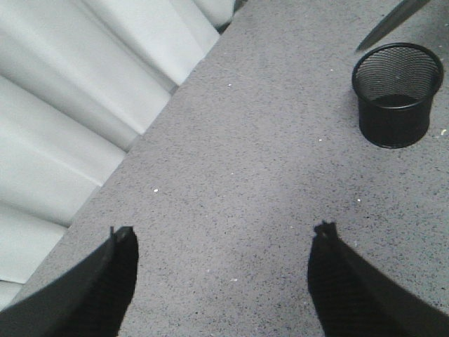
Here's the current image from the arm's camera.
So is the bucket at pixel <397, 95> left of the fingers, or right of them?
(A) left
(B) right
(B) right
I need the approach-axis distance from the fingertips to the bucket at pixel <397, 95>.
(A) 356 millimeters
(B) 46 millimeters
(C) 180 millimeters
(D) 91 millimeters
(A) 356 millimeters
